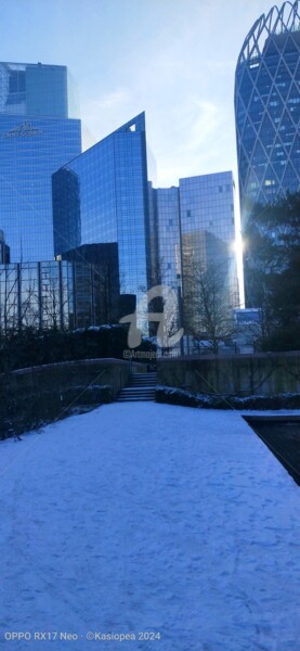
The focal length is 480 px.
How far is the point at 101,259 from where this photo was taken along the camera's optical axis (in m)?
56.7

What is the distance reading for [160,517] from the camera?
17.3 ft

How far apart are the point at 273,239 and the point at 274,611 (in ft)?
70.6

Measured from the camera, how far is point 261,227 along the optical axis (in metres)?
24.8

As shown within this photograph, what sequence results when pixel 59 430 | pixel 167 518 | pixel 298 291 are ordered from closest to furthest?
pixel 167 518
pixel 59 430
pixel 298 291

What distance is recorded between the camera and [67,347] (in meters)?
17.6

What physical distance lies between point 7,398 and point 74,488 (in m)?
5.07

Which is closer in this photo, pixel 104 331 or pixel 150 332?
pixel 104 331

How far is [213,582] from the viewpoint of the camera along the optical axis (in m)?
3.71

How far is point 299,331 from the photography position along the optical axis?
739 inches

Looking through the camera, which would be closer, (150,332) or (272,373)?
(272,373)

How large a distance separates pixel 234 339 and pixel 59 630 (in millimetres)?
33514

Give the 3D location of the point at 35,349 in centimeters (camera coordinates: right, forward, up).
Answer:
(-370, 1543, -79)

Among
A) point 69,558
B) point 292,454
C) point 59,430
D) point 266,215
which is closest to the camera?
point 69,558

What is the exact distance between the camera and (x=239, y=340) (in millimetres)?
43156

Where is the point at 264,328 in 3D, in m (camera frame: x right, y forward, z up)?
(7.04, 29.34, -0.17)

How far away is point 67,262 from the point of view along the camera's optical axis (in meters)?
61.1

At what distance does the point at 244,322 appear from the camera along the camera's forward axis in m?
47.6

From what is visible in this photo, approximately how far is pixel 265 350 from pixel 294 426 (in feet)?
24.3

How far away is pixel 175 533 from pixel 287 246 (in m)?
18.1

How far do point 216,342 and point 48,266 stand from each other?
123ft

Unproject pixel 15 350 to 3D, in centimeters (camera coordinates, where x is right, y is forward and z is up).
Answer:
(-361, 1288, -69)

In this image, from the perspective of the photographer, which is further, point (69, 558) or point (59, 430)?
point (59, 430)
